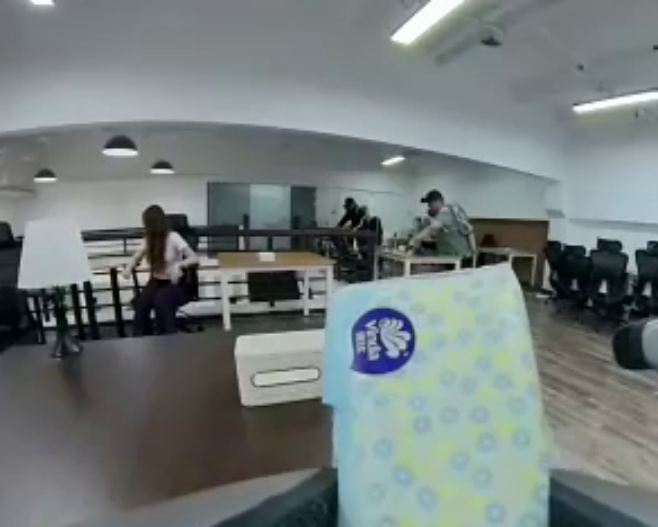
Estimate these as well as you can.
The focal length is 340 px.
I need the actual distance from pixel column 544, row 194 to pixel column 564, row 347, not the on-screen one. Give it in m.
3.532 metres
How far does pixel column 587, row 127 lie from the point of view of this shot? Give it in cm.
432.3 centimetres
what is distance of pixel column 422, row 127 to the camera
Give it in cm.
415.4 centimetres
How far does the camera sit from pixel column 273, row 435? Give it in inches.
20.1 inches
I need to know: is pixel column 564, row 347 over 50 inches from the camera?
yes
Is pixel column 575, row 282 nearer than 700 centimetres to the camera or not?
yes
